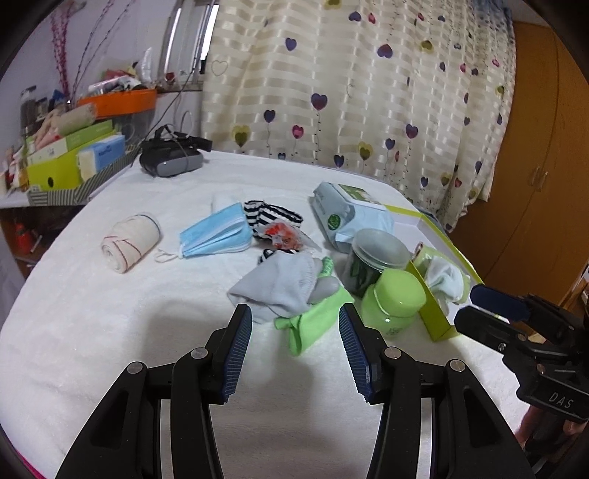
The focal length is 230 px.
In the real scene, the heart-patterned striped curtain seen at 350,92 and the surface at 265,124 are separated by 30.6cm, point to point.
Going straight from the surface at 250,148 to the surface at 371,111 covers 46.6cm.
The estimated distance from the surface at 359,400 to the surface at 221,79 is 75.2cm.
